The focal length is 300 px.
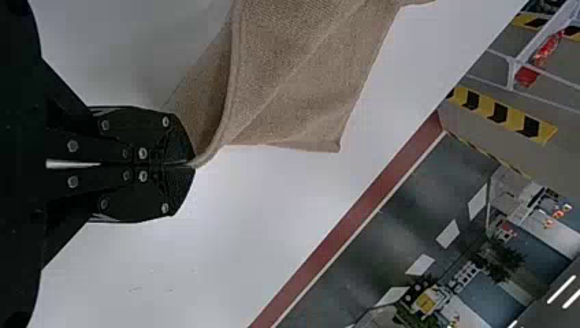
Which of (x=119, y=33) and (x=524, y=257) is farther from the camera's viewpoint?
(x=524, y=257)

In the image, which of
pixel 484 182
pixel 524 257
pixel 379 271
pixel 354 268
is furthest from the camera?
pixel 524 257

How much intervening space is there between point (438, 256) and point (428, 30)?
8.425m

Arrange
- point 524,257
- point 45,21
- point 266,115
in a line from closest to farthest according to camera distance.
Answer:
point 45,21 → point 266,115 → point 524,257

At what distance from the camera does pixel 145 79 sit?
0.758 ft

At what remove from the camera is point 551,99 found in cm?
176.8

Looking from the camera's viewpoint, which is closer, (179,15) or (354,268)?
(179,15)

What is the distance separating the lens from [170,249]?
0.350 meters

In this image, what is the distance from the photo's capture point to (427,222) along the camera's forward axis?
475.5 cm

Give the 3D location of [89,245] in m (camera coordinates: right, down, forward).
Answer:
(-0.197, 0.079, 0.282)

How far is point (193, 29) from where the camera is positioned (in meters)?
0.230

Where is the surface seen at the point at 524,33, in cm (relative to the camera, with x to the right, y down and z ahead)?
(153.9, -86.6, 196.9)

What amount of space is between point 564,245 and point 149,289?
13.974m

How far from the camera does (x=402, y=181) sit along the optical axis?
3.020 metres

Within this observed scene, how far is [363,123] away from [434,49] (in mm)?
157

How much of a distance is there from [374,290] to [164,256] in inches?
217.27

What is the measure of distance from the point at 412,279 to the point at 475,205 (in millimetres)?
2287

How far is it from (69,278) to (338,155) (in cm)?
35.4

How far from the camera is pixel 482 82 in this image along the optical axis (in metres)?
2.004

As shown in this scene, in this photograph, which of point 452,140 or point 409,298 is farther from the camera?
point 409,298

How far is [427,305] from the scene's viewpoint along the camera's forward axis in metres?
7.677

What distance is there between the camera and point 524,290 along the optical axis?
11.557 m

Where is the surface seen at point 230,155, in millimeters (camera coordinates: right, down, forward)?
(-70, -8, 324)
